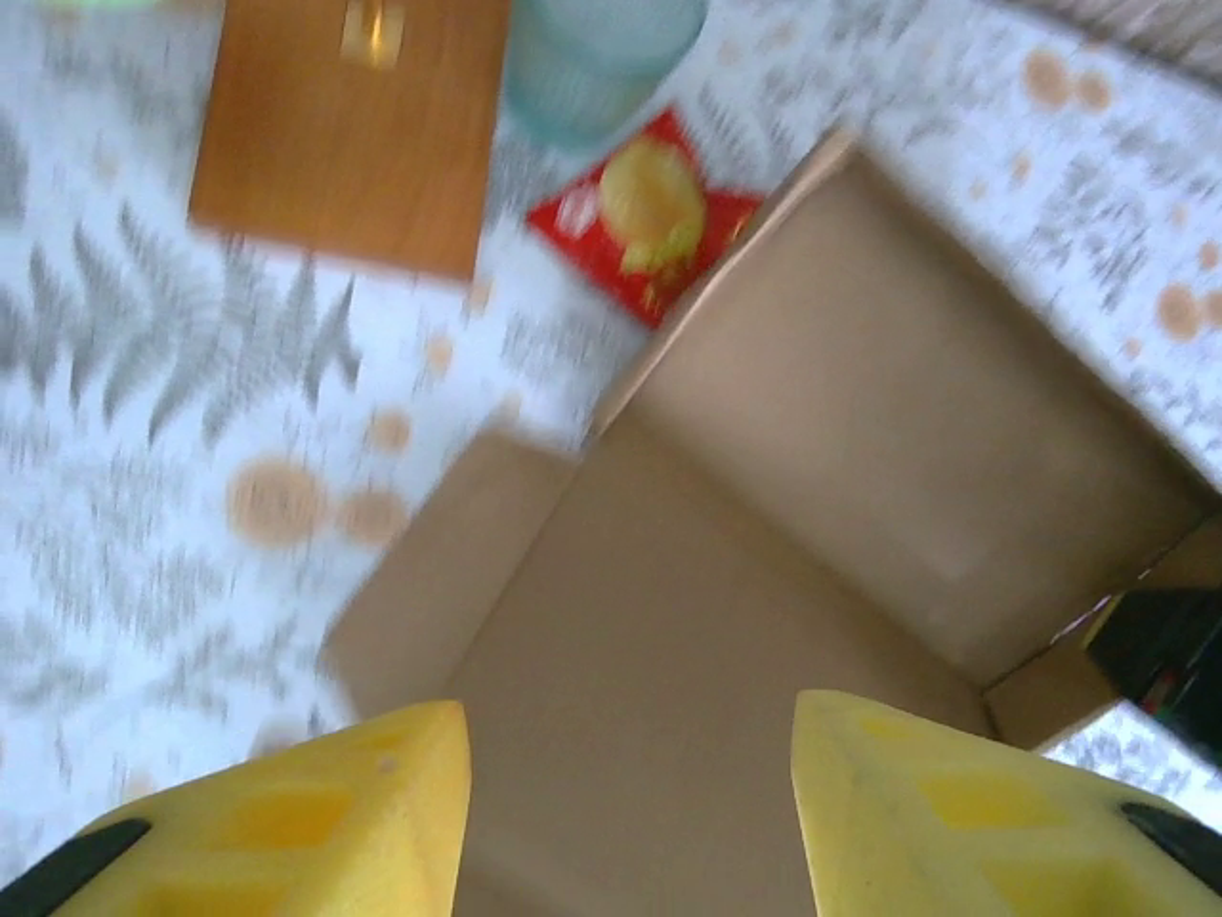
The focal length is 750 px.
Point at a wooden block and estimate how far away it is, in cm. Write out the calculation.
Location: (333, 153)
Endpoints: (213, 96), (492, 141)
Size in the image = √((492 - 213)² + (141 - 96)²) = 283 px
Actual size ≈ 11.9 cm
Depth = focal length · actual size / size in the image = 750 · 11.9 / 283 = 31.5 cm
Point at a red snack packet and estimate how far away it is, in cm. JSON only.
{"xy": [642, 228], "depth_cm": 36.1}
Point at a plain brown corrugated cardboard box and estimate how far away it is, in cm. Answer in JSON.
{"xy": [854, 482], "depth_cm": 36.8}
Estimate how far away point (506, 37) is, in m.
0.35
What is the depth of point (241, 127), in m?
0.32
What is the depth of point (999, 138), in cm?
46.7
